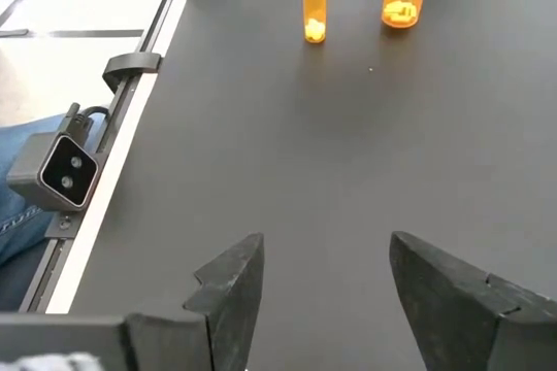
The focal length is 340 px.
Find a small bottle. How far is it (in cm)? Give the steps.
Location: (401, 15)
Edges: (382, 13), (419, 13)
Size in the image = 419 - 382 = 37 px
True size ≈ 3.7 cm
Depth = focal length · true size / size in the image = 340 · 3.7 / 37 = 34.0 cm
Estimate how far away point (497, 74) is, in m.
0.320
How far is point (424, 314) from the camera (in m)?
0.083
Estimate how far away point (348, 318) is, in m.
0.213
